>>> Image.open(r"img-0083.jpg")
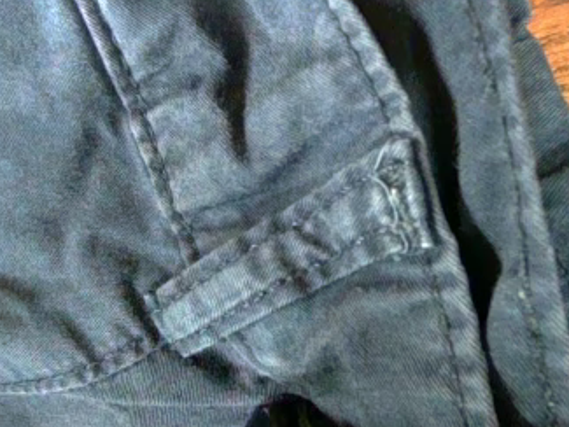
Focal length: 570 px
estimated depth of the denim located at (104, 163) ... 9.6 cm
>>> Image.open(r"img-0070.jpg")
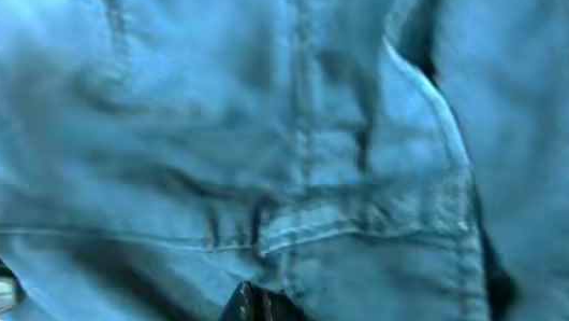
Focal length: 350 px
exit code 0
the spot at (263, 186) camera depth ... 11.7 cm
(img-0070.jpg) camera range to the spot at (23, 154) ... 14.9 cm
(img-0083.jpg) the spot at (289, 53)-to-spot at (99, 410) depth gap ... 2.9 cm
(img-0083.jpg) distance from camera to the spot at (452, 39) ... 6.9 cm
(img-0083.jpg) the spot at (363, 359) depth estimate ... 8.2 cm
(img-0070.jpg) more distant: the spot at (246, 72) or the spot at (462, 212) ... The spot at (246, 72)
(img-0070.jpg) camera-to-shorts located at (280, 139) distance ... 11.7 cm
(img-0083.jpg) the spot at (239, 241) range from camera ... 8.8 cm
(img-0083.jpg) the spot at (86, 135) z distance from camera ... 9.6 cm
